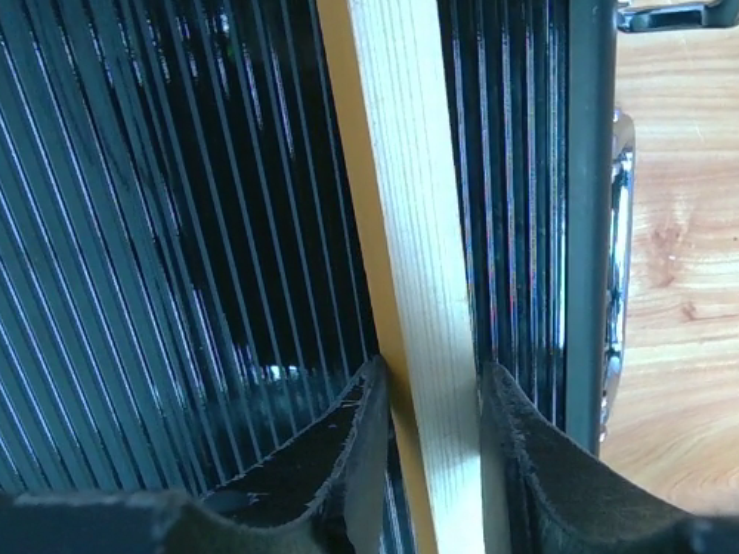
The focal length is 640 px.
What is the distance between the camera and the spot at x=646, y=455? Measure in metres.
0.264 metres
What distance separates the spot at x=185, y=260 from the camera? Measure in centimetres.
13.8 centimetres
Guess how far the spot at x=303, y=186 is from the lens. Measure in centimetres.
13.4 centimetres
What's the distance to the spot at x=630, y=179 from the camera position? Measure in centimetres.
20.3 centimetres
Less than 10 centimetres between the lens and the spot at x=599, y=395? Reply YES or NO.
NO
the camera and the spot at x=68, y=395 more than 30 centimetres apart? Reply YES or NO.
NO
